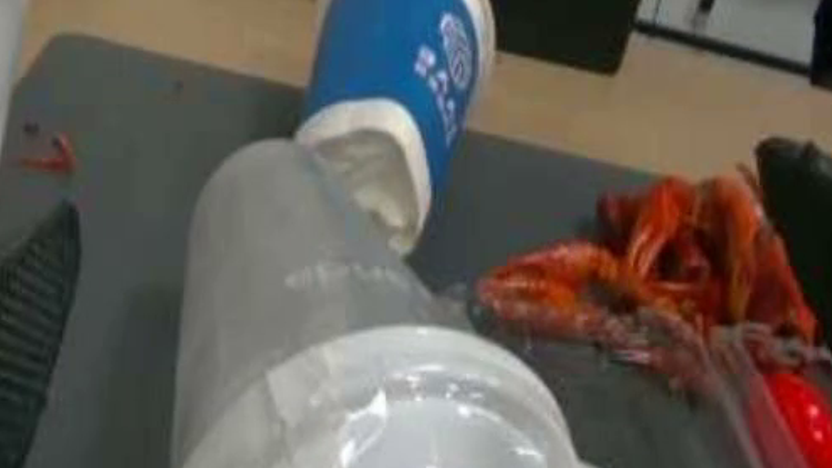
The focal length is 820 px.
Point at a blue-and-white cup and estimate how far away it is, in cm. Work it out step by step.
Position in the image: (405, 5)
Opposite edges: (317, 47), (467, 111)
Span in pixels = √((467 − 317)² + (111 − 47)²) = 163 px
Physical span ≈ 7.2 cm
Distance from the camera = focal length × physical span ÷ span in pixels = 820 × 7.2 ÷ 163 = 36.2 cm
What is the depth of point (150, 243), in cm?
33.4
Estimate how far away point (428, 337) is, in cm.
15.1
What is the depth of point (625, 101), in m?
0.609
